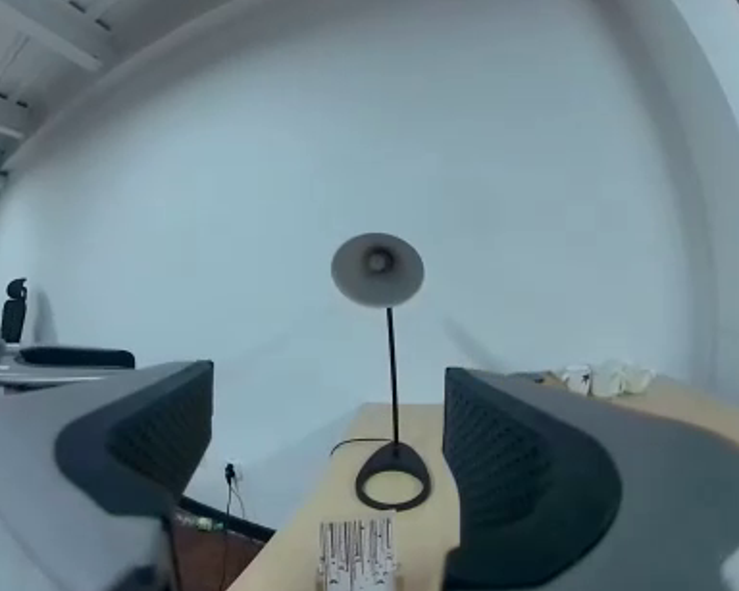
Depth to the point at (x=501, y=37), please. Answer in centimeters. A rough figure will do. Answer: 78 cm.
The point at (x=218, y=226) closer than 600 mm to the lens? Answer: Nope.
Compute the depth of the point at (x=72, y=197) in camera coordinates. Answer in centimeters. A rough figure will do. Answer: 134 cm.
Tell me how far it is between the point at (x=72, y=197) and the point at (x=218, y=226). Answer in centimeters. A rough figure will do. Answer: 154 cm.
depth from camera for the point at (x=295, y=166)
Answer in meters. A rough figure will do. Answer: 0.98 m.
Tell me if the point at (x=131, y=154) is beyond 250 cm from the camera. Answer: Nope.
